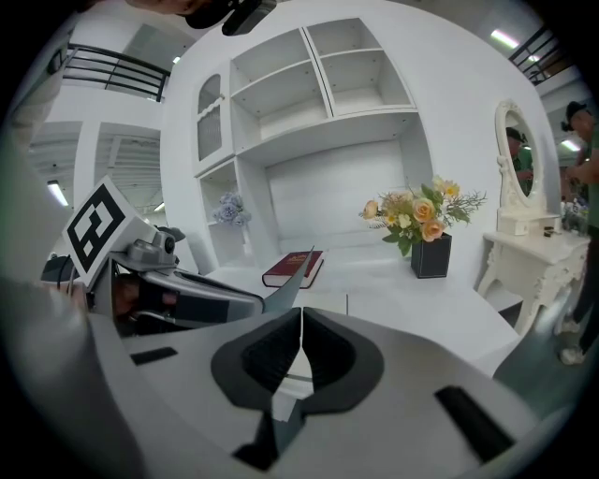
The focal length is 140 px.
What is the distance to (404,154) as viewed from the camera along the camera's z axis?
49.0cm

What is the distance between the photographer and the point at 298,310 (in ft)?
0.337

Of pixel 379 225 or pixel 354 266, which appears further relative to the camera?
pixel 354 266

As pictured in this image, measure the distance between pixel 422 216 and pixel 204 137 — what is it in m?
0.904

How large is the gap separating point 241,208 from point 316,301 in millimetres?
447

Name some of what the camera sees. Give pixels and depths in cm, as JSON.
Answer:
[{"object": "black square pot", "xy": [431, 258], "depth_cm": 29.4}]

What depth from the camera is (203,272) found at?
1201 millimetres

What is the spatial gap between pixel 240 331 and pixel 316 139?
2.135 feet

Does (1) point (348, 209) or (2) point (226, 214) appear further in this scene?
(1) point (348, 209)

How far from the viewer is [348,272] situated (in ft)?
1.492

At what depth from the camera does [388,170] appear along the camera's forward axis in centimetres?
56.9

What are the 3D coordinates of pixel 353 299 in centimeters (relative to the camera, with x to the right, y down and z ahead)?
(12.5, 14.7, 31.9)

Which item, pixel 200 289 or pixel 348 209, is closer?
pixel 200 289

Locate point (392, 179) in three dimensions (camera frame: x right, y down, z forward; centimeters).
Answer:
(43.0, -28.8, 57.4)

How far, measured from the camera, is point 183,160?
0.951 m

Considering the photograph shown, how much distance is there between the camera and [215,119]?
19.37 inches

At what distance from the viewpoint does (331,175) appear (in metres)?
0.657

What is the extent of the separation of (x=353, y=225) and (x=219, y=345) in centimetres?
71.1
